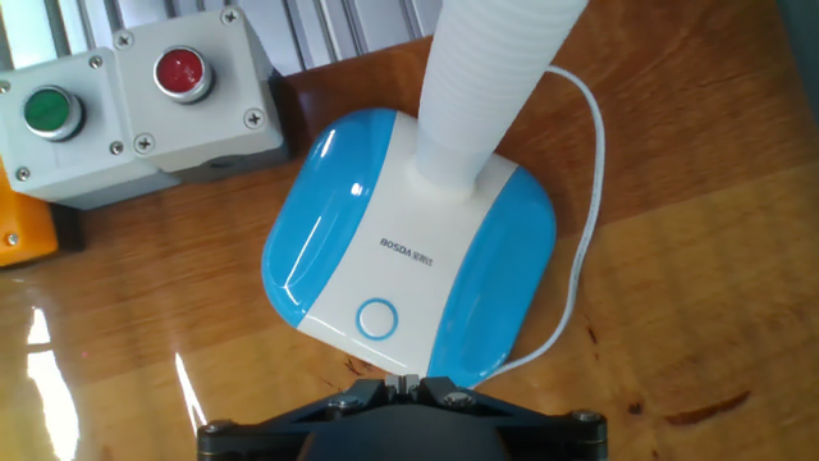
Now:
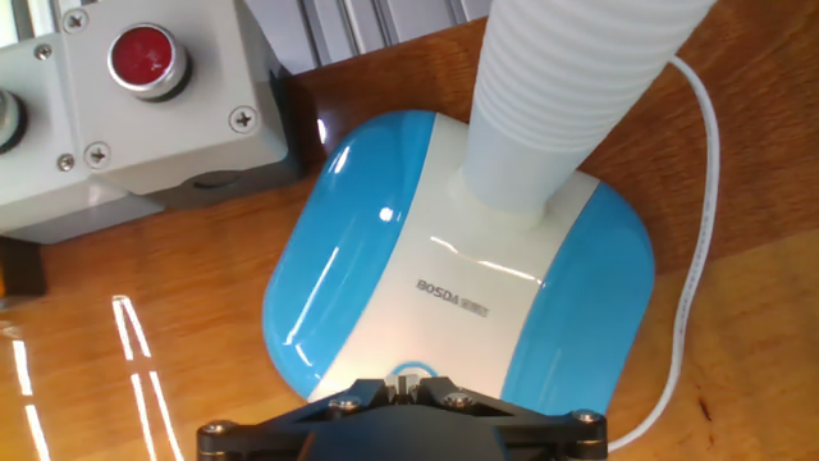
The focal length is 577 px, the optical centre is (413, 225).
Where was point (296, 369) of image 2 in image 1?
[287, 306]
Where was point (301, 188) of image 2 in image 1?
[290, 168]
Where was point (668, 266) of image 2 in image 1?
[567, 231]
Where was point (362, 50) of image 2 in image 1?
[338, 57]
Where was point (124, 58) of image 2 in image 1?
[166, 72]
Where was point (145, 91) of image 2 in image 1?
[182, 97]
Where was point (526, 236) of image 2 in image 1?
[462, 206]
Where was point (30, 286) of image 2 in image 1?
[72, 243]
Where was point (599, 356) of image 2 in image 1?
[514, 295]
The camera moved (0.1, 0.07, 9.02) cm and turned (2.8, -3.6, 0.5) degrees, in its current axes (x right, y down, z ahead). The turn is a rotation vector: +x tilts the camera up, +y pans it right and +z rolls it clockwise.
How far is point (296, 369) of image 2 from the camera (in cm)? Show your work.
Match in image 1: (287, 306)
Lens distortion: small
Without the rotation = (287, 306) rotated by (-2.8, 3.6, -0.5) degrees = (324, 335)
Disparity in y = 335 − 369 = -34 px
Pixels from centre = 335 − 225 = 110 px
Depth = (focal length × move down − pixels from centre × move ahead) / disparity = (577 × 0.07 − 110 × 9.02) / (-34) = (40.39 − 992.2) / (-34) = -951.81 / (-34) = 28.0 cm
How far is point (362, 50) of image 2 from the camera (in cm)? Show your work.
Match in image 1: (338, 57)
Lens distortion: small
Without the rotation = (338, 57) rotated by (-2.8, 3.6, -0.5) degrees = (374, 89)
Disparity in y = 89 − 50 = 39 px
Pixels from centre = 89 − 225 = -136 px
Depth = (focal length × move down − pixels from centre × move ahead) / disparity = (577 × 0.07 − (-136) × 9.02) / 39 = (40.39 − (-1226.72)) / 39 = 1267.11 / 39 = 32.5 cm
